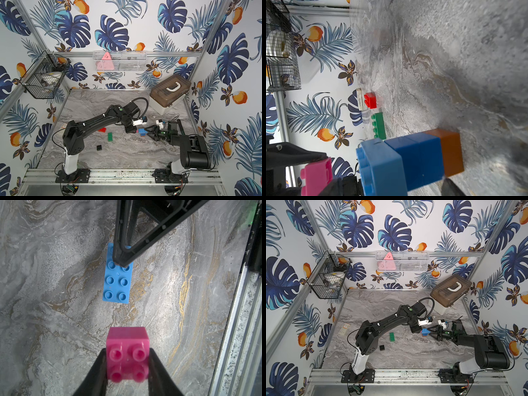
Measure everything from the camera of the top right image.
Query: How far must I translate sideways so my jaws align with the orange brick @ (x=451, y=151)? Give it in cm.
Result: 4.8 to the right
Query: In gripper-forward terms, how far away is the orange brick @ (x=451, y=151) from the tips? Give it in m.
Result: 0.028
